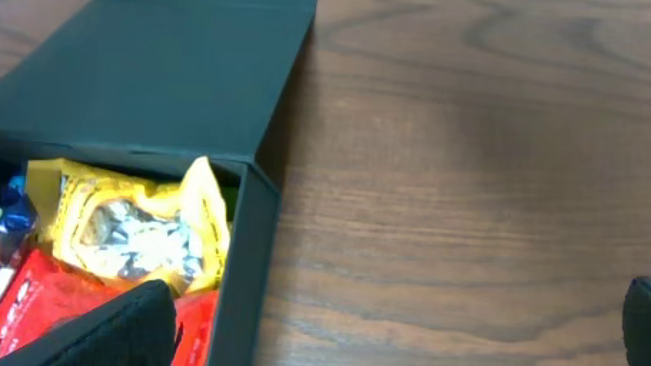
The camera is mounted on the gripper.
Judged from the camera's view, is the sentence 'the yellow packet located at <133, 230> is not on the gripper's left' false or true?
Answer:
false
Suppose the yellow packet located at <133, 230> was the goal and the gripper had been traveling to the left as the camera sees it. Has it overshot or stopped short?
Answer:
stopped short
